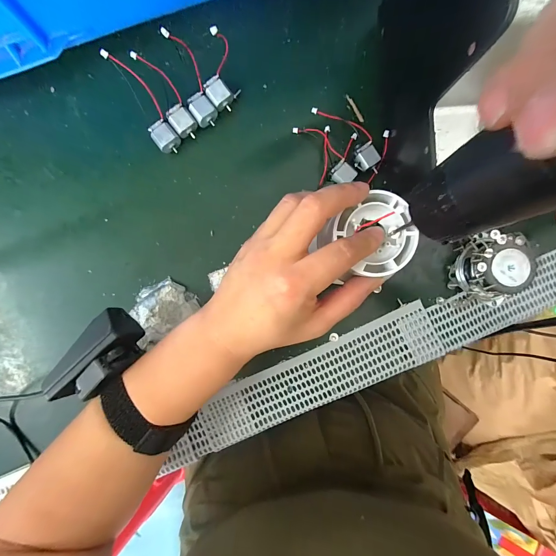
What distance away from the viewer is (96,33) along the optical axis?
230mm

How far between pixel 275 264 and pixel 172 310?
0.142 meters

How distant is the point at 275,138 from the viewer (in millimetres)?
264

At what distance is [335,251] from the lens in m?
0.159

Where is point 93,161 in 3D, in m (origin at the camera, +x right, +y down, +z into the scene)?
(-0.171, -0.108, 0.267)

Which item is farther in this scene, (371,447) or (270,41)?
(371,447)

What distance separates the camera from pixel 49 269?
10.48 inches

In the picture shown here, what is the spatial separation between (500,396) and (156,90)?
925mm

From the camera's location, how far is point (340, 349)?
0.265 metres

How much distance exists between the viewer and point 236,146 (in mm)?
263

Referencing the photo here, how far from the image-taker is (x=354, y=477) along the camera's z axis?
0.904 feet

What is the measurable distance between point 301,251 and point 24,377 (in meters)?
0.295

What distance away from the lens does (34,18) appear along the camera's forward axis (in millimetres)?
214

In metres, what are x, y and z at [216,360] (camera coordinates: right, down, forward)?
(-0.040, 0.054, 0.188)

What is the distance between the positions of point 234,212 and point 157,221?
2.83 inches

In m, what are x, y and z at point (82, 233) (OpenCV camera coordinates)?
(-0.178, -0.040, 0.264)

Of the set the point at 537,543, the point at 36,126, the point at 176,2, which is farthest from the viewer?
the point at 537,543

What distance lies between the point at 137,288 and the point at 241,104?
0.633 feet

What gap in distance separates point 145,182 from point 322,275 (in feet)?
0.659

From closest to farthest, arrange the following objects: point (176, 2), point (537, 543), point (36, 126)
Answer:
point (176, 2) → point (36, 126) → point (537, 543)

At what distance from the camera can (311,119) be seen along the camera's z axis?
26.0 centimetres

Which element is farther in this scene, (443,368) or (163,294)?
(443,368)

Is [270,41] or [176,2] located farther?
[270,41]
